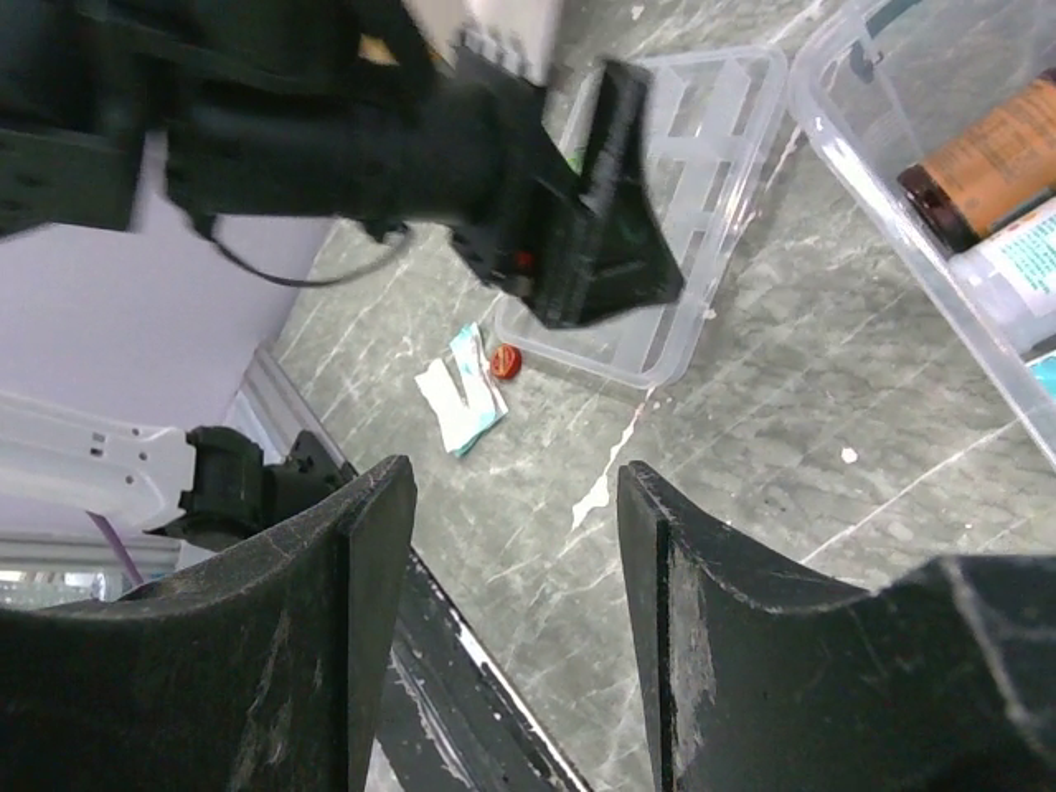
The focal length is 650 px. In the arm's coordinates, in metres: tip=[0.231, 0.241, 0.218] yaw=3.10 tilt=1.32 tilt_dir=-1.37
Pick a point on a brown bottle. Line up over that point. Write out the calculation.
Brown bottle: at (992, 174)
Going straight down, the gripper lands at: (842, 544)
Gap right in the picture ≈ 0.091 m
Gap up in the picture ≈ 0.130 m
Picture right, in the arm's axes = (cos(yaw), sin(yaw)) = (cos(3.10), sin(3.10)) = (-0.999, 0.042)
Picture up, in the arm's axes = (-sin(yaw), cos(yaw)) = (-0.042, -0.999)
Move = gap right × picture right + gap up × picture up = 0.091 × (-0.999, 0.042) + 0.130 × (-0.042, -0.999) = (-0.096, -0.126) m
New position = tip + move = (0.231, 0.241) + (-0.096, -0.126) = (0.135, 0.115) m
Length of the move = √((-0.096)² + (-0.126)²) = 0.158 m
Lined up before the move (within 0.02 m)? 0.158 ≥ 0.02, so no
